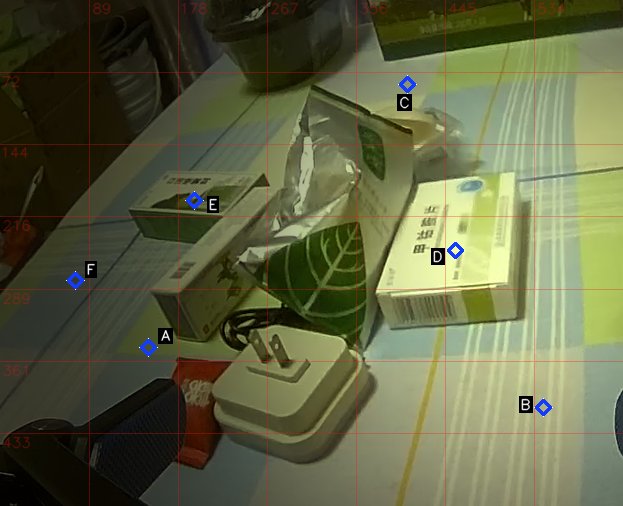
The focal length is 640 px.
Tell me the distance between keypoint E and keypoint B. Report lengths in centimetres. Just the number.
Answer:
32.3
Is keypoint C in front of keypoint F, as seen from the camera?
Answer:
no
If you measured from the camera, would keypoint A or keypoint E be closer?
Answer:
keypoint A
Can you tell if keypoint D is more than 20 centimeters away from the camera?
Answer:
yes
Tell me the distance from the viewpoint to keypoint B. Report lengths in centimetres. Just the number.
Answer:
27.5
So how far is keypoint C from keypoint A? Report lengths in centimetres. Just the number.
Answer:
38.1
